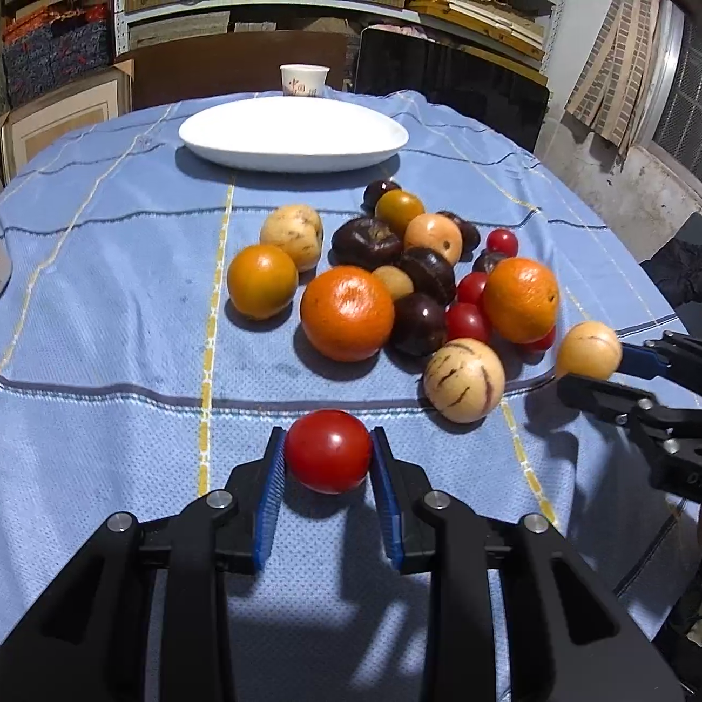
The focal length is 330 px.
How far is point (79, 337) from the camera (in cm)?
15.9
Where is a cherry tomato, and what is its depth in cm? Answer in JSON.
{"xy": [500, 240], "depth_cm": 22.8}
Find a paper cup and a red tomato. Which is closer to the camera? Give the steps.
Paper cup: at (303, 79), depth ≈ 35.3 cm
Red tomato: at (326, 447), depth ≈ 10.4 cm
Depths: 10.4 < 35.3
Closer to the camera: red tomato
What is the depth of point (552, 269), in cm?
22.5
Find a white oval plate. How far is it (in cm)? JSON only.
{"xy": [272, 135], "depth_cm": 33.3}
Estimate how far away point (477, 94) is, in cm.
150.7
